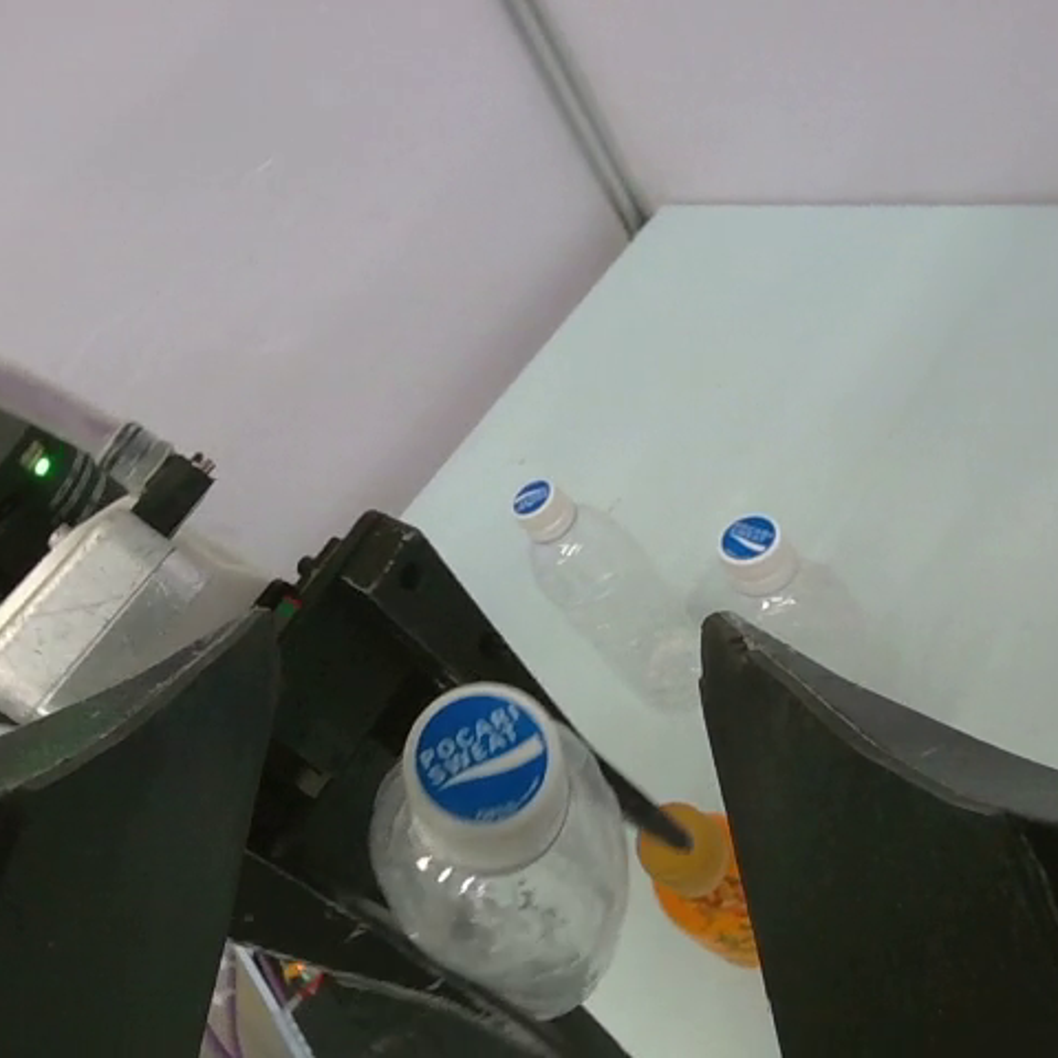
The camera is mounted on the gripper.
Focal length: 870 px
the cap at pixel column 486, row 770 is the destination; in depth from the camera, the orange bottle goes closer
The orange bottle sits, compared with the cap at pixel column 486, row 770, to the right in the photo.
